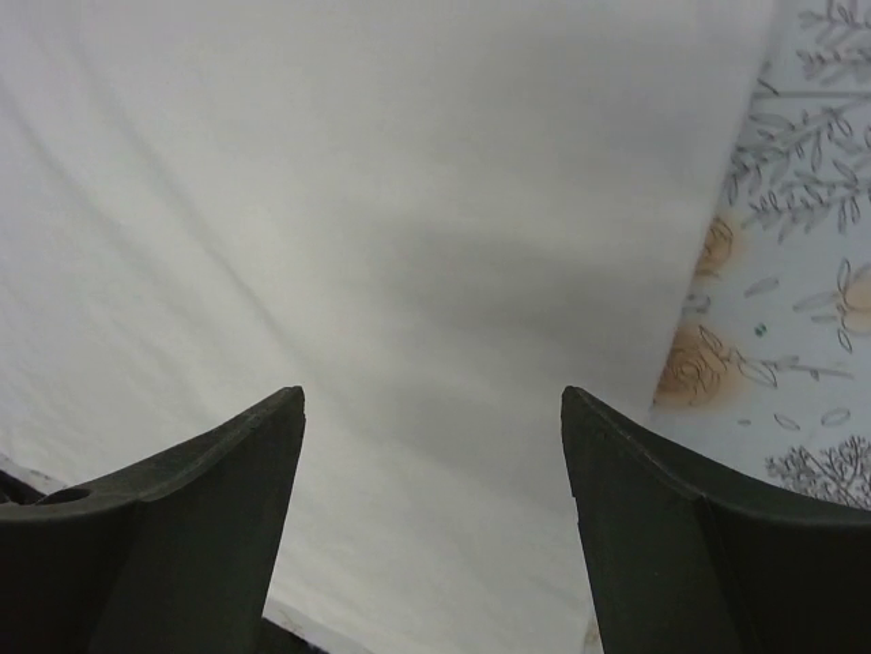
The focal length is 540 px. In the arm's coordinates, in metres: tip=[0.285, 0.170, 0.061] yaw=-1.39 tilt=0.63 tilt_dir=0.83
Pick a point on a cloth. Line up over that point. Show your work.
Cloth: pixel (422, 211)
Where the gripper would land: (487, 340)
Error right in the image ≈ -0.024 m
Error up in the image ≈ 0.043 m
Image right, in the arm's axes = (cos(yaw), sin(yaw)) = (cos(-1.39), sin(-1.39)) = (0.180, -0.984)
Image up, in the arm's axes = (-sin(yaw), cos(yaw)) = (0.984, 0.180)
Move = error right × image right + error up × image up = -0.024 × (0.180, -0.984) + 0.043 × (0.984, 0.180) = (0.038, 0.031) m
New position = tip + move = (0.285, 0.170) + (0.038, 0.031) = (0.323, 0.201) m
Length of the move = √(0.038² + 0.031²) = 0.049 m
Lined up before moving (within 0.02 m)? 0.049 ≥ 0.02, so no
